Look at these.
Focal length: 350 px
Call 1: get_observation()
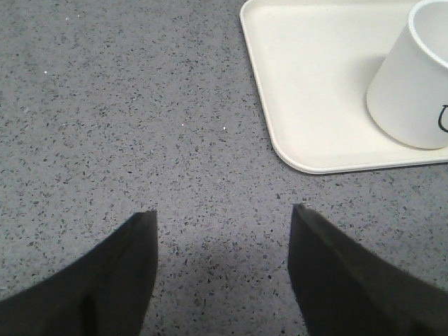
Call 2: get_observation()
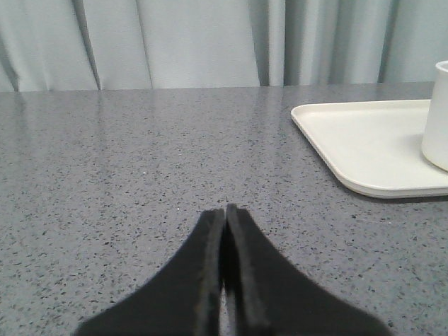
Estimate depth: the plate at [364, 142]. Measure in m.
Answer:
roughly 0.374 m
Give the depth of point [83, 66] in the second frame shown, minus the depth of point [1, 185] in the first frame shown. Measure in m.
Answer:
0.320 m
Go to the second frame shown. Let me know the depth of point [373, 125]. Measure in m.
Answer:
roughly 0.420 m
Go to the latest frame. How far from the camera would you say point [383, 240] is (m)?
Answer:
roughly 0.235 m
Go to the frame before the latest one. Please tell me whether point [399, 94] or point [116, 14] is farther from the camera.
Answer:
point [116, 14]
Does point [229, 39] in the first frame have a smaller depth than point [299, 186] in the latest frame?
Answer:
no
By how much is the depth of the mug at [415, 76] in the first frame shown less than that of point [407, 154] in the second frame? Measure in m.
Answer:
0.099 m
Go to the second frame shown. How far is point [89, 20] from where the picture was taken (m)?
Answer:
roughly 0.539 m
